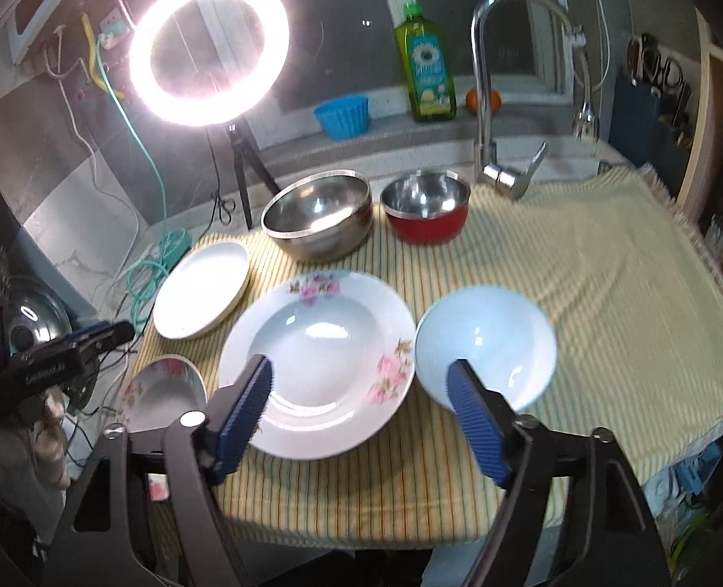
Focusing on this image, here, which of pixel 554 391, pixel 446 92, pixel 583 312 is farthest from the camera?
pixel 446 92

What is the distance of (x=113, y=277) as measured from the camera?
1.588 feet

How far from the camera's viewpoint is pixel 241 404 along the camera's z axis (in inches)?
3.08

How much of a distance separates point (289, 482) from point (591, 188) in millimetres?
539

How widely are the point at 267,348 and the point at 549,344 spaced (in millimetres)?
260

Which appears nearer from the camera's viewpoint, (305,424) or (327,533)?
(327,533)

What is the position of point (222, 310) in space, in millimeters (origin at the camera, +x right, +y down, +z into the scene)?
(-161, 21, 315)

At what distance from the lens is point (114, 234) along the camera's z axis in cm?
48.8

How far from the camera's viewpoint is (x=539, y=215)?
32.4cm

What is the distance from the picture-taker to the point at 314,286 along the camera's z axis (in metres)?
0.31

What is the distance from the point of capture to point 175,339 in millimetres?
342

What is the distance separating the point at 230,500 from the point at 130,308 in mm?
479

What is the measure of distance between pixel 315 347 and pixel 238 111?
14.17 inches

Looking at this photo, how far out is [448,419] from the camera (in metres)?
0.21

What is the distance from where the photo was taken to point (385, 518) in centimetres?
17.6

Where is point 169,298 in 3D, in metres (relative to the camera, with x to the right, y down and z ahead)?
(-0.286, 0.009, 0.370)

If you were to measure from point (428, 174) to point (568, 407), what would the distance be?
31.2cm

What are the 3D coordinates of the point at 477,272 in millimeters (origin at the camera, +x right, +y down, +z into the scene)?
(123, -22, 295)

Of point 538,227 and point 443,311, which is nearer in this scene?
point 443,311

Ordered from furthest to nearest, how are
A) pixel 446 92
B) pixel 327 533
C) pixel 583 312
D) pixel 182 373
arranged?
1. pixel 446 92
2. pixel 182 373
3. pixel 583 312
4. pixel 327 533

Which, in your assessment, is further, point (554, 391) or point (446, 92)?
point (446, 92)

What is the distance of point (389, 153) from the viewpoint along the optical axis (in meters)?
0.49

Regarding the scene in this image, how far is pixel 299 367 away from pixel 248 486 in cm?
12.9
